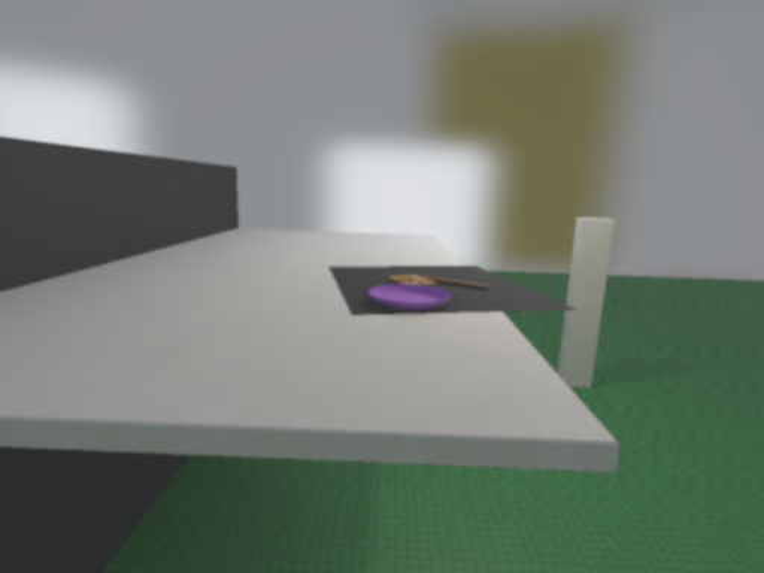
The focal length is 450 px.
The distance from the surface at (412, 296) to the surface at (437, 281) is 15 cm.
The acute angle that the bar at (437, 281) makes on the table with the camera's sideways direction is 30 degrees.
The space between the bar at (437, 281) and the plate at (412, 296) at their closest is 11 cm.
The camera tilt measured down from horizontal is 12 degrees.
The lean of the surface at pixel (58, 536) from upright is 0 degrees.
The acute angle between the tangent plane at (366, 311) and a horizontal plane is 0 degrees.
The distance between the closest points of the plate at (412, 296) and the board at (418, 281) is 3 cm.
